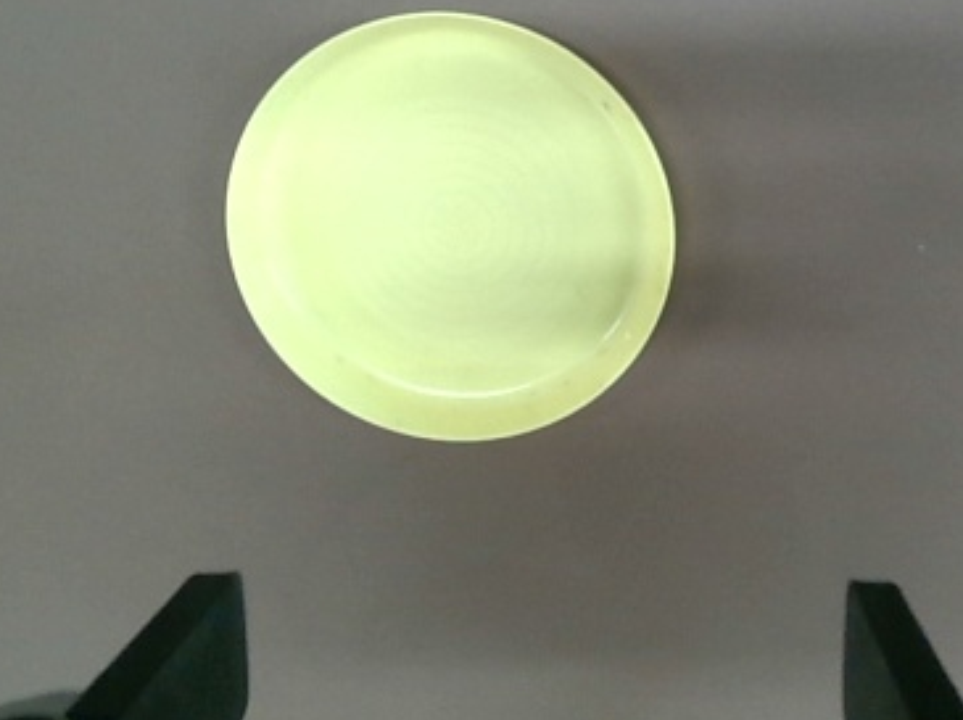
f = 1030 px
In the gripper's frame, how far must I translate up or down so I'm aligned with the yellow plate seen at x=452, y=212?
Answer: Up by 0.036m
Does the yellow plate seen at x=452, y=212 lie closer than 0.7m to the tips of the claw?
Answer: Yes
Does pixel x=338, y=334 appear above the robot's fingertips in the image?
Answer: Yes
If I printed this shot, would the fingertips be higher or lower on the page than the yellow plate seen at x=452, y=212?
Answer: Lower
